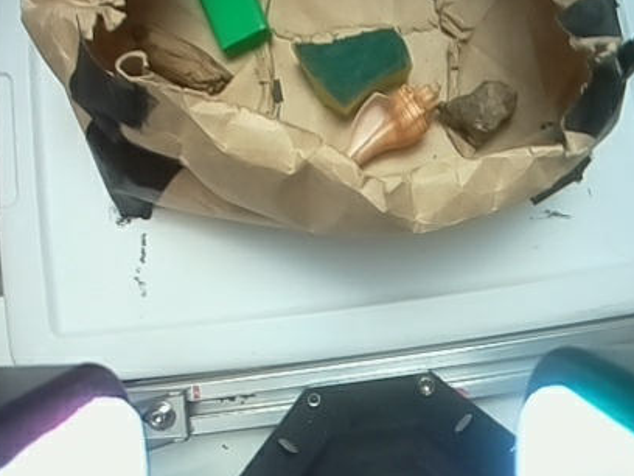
Point <586, 301> lies at roughly 284 mm from the camera.
In camera coordinates, point <215, 277> has a depth of 289 mm.
In the real scene, point <171, 53> and point <519, 336> are separated by 255 mm, point to point.
